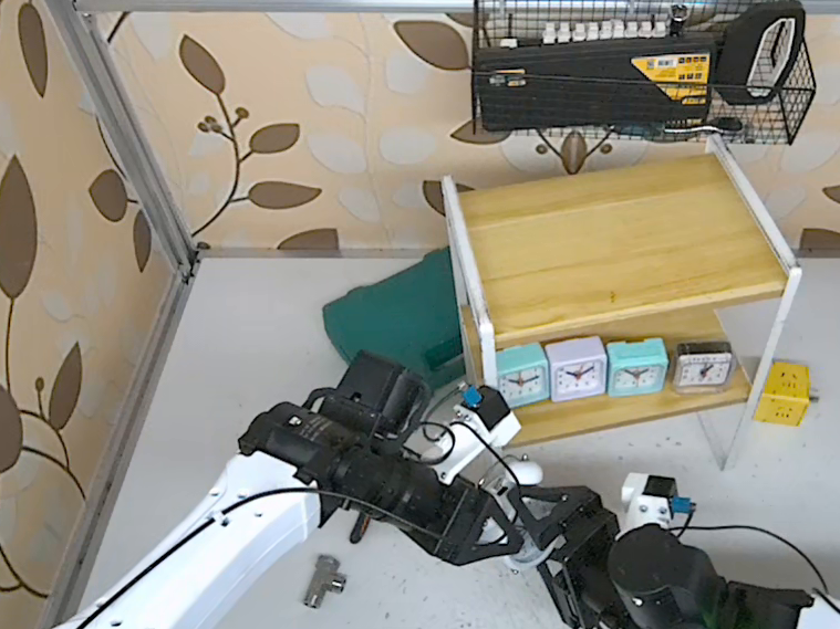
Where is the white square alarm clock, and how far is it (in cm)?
(576, 368), 84.4 cm
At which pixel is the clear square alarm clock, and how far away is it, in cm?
(707, 365), 84.7 cm
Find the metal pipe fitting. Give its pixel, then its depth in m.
(328, 576), 0.898 m
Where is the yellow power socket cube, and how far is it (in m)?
(786, 396), 1.002 m
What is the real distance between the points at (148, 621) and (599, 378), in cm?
51.3
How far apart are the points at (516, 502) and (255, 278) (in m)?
0.675
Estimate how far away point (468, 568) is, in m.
0.922
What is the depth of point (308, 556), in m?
0.931
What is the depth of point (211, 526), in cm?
50.2
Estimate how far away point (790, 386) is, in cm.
100.8
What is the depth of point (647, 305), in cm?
73.3
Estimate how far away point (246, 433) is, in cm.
56.8
